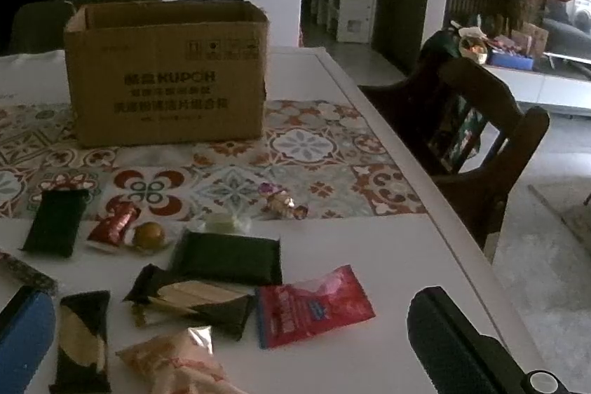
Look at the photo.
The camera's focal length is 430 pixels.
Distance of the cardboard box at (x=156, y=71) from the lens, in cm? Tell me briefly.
The range from the camera to the cardboard box at (x=156, y=71) is 46.7 centimetres.
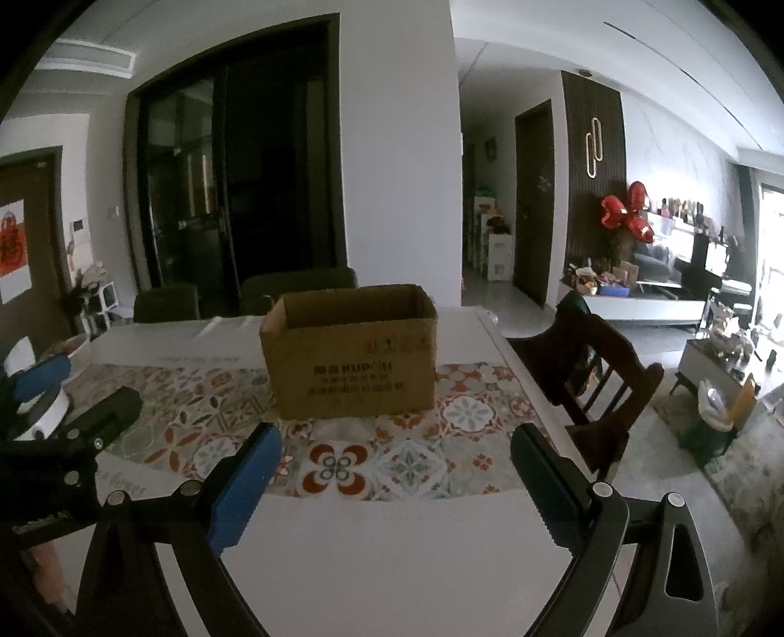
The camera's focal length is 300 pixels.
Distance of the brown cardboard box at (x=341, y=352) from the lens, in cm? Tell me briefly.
The range from the camera to the brown cardboard box at (x=341, y=352) is 37.5 centimetres.
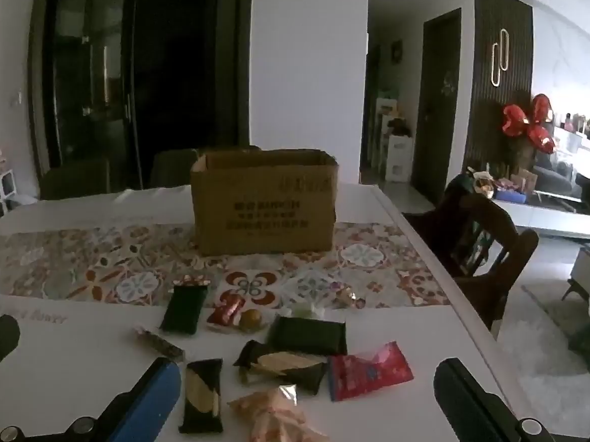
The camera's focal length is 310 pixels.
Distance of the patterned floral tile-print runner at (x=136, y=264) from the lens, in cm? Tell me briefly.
The range from the camera to the patterned floral tile-print runner at (x=136, y=264) is 48.1 centimetres.
